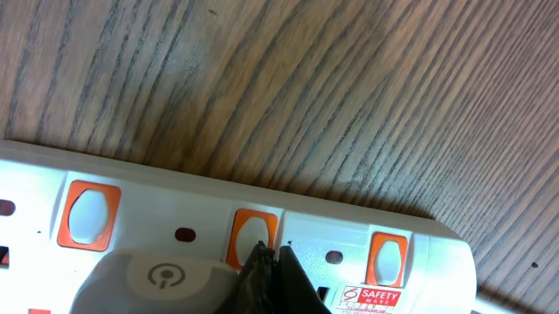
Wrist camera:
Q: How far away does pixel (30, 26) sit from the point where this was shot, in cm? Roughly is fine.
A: Approx. 9 cm
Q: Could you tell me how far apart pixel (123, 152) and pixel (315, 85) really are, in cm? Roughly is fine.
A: Approx. 8 cm
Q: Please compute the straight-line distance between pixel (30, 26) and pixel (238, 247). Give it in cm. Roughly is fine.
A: Approx. 10 cm
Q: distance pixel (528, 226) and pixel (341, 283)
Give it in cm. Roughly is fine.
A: Approx. 12 cm
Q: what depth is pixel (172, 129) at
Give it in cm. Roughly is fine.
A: Approx. 11 cm
